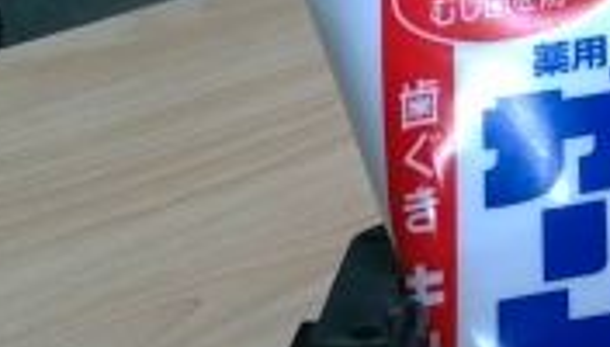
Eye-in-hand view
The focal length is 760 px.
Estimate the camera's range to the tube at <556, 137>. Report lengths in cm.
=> 7.6 cm
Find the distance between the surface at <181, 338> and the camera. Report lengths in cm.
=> 27.0 cm
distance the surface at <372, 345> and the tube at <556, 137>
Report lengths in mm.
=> 29 mm
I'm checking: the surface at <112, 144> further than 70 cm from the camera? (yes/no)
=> No
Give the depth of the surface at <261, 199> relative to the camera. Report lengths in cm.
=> 30.6 cm
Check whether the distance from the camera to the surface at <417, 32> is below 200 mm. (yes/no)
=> Yes
